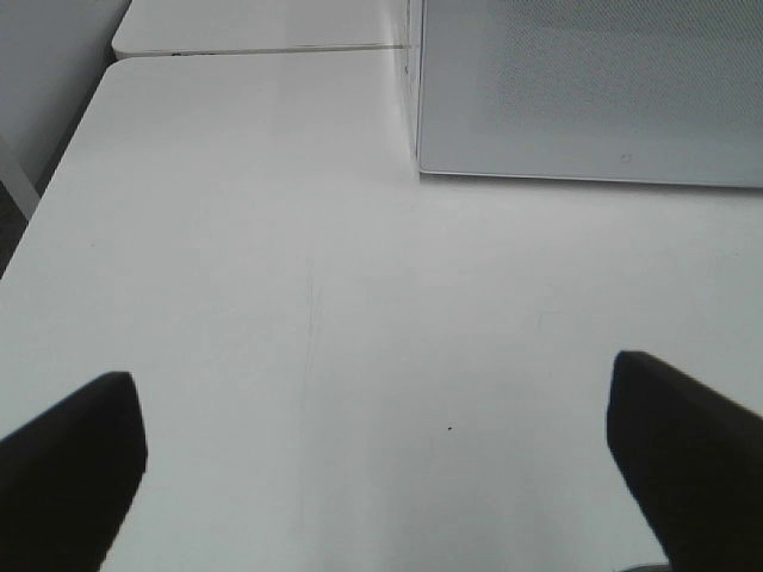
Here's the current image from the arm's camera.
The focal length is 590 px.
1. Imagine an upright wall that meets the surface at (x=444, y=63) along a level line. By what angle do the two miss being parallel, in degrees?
1
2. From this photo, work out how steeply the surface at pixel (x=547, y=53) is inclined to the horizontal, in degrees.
85
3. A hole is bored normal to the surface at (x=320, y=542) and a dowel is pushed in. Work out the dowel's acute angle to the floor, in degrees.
90
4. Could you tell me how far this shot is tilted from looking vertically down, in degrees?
40
